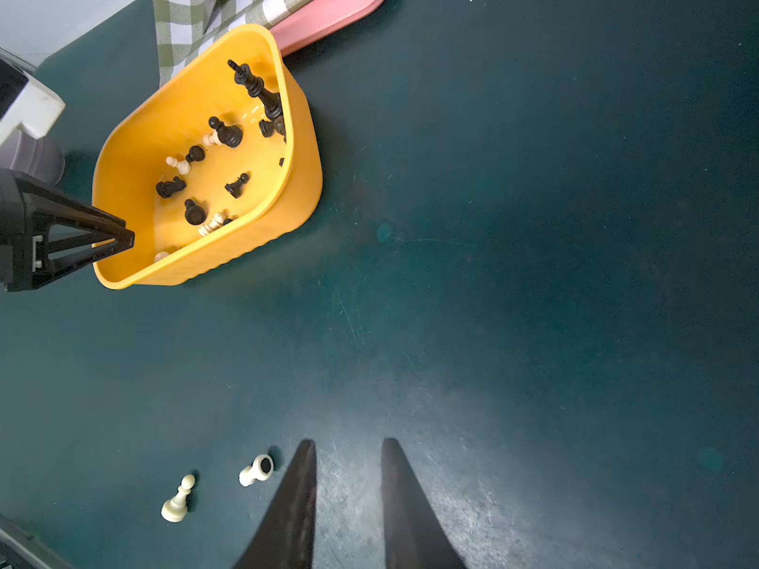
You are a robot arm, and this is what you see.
Seen from the wrist camera, the pink tray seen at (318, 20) is offset from the fingertips by 0.02 m to the left.
The in-plane displacement between the gripper axis and the white pawn seen at (175, 506) amounts to 0.15 m to the left and 0.21 m down.
Along the gripper's pointing direction, the pink tray lies ahead of the fingertips by 0.31 m.
In the gripper's forward direction, the gap from the tips to the white pawn seen at (175, 506) measures 0.11 m.
The black pawn seen at (229, 133) is located 0.32 m from the end effector's fingertips.
